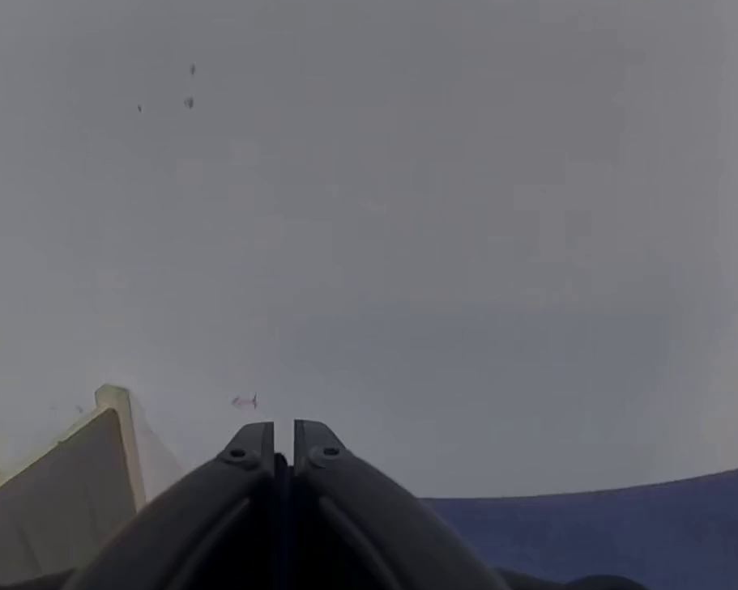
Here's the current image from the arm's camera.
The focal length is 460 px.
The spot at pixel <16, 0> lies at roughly 65 cm from the camera.
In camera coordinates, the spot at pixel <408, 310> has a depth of 74 cm.
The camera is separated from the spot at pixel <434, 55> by 64 cm.
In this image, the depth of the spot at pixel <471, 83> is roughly 65 cm.
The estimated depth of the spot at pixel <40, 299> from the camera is 82 cm.
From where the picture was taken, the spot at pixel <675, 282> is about 69 cm away.
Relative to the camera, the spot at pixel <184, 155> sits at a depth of 71 cm.
